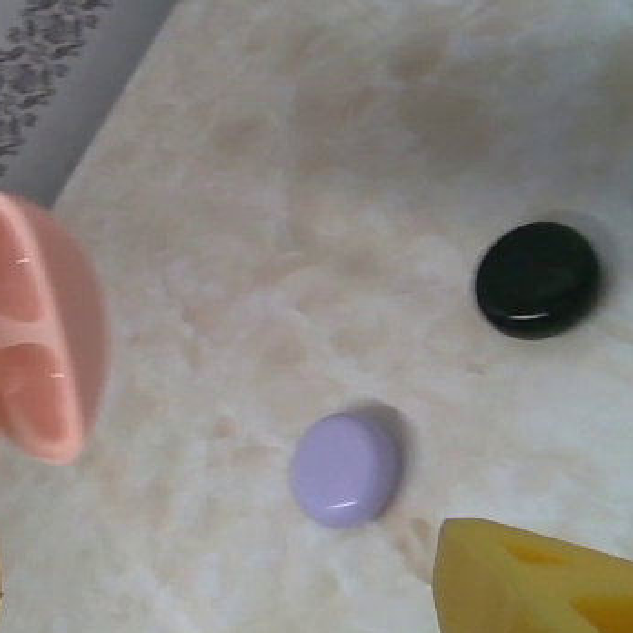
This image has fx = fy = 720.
Q1. What sign is the closed black case seen at (x=537, y=279)'s horizontal offset from centre if rightward counts as positive, negative or positive?
A1. positive

Q2. To put the closed black case seen at (x=537, y=279) at the image centre by turning the camera, should the camera turn left or right?
A2. right

